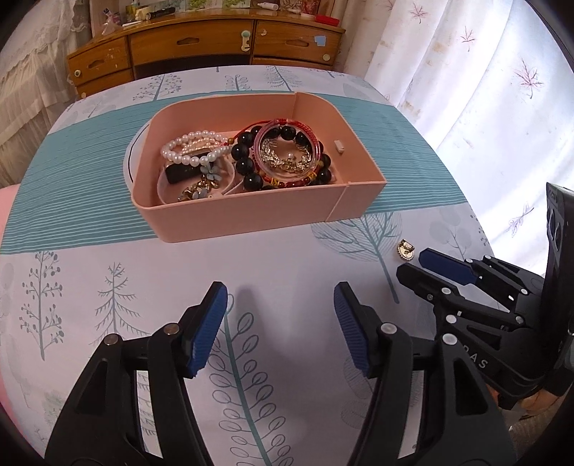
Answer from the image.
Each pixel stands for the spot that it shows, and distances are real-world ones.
Input: How much distance lies between point x=206, y=155 and point x=202, y=269, point to point?
Output: About 9 cm, straight-line.
Input: How much distance separates the camera from point x=329, y=312?
Output: About 15 cm from the camera.
Input: is point x=206, y=155 further away than 10 cm from cam
Output: yes
